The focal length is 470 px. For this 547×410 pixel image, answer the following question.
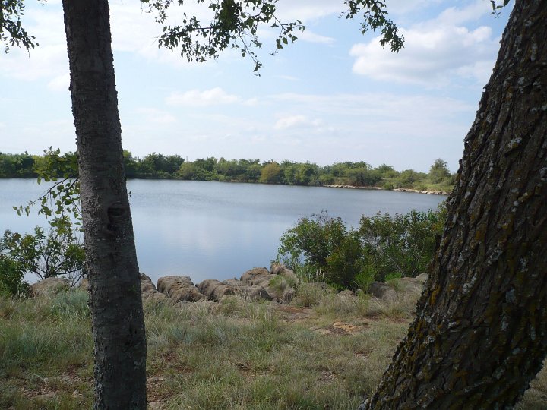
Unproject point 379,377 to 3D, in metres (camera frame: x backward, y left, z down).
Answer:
(-3.77, -0.85, 1.39)

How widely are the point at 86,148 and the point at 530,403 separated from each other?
11.7ft

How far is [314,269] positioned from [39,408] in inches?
277

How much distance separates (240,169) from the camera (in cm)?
5822

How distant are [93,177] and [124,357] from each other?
102cm

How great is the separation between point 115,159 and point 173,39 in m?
2.98

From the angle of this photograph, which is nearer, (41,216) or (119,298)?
(119,298)

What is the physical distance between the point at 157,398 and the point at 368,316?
3.59 meters

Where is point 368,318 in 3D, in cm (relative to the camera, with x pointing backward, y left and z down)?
(-629, -127, 153)

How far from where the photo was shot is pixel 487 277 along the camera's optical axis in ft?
5.78

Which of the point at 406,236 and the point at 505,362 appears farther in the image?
the point at 406,236

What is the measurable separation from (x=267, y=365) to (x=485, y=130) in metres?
2.97

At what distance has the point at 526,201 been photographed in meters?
1.68

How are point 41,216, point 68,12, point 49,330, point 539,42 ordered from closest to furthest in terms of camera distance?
1. point 539,42
2. point 68,12
3. point 49,330
4. point 41,216

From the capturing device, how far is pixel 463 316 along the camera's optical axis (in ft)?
5.93

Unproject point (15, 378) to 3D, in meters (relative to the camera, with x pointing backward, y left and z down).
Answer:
(-3.73, 2.06, 1.38)

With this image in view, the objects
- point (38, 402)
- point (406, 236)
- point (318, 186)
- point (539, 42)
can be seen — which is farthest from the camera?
point (318, 186)

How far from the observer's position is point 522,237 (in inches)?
66.4

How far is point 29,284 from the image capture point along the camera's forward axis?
28.8ft

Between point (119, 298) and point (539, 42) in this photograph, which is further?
point (119, 298)

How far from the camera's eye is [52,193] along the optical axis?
3328 millimetres

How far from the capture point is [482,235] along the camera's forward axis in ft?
5.84

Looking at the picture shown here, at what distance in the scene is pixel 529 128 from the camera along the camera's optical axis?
1.69 metres
